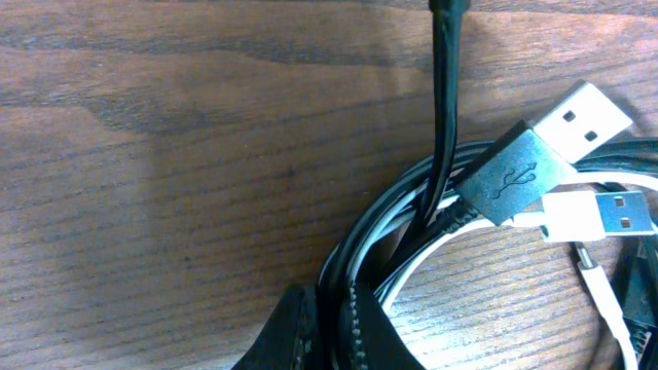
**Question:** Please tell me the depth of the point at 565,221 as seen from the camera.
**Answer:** 9.4cm.

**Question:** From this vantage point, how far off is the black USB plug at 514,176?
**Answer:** 8.0cm.

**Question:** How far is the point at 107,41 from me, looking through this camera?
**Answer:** 8.7cm.

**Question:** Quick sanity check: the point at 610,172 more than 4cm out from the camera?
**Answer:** Yes.

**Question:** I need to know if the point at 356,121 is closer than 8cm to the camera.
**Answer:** No.

